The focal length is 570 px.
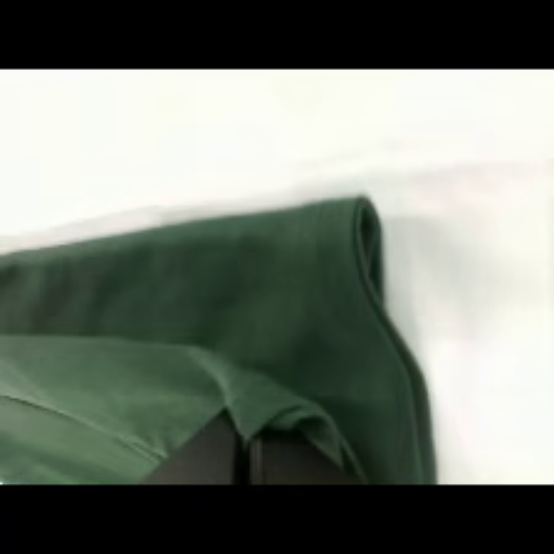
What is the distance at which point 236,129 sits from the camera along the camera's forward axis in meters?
0.208

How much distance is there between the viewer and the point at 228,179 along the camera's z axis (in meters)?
0.216

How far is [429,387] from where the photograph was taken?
0.189 meters

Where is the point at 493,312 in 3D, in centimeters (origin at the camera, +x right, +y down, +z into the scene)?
(7.5, 0.2, 16.9)

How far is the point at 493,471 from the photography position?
0.184m

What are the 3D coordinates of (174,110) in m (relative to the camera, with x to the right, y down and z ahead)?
(-0.026, -0.079, 0.226)

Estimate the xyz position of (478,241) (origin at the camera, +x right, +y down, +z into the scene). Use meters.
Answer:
(0.069, -0.019, 0.165)

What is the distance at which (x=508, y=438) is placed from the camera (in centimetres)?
17.8

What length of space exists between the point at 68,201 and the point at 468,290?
19.8 cm

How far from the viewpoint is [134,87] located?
0.776ft

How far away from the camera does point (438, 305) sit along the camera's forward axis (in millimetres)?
179

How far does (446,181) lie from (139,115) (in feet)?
0.437

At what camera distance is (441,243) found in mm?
173

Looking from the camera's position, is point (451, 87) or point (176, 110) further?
point (176, 110)

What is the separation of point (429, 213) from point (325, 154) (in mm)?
40

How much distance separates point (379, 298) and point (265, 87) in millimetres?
82

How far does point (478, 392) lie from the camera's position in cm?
17.9

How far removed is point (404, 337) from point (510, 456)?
49mm

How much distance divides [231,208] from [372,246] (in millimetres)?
62
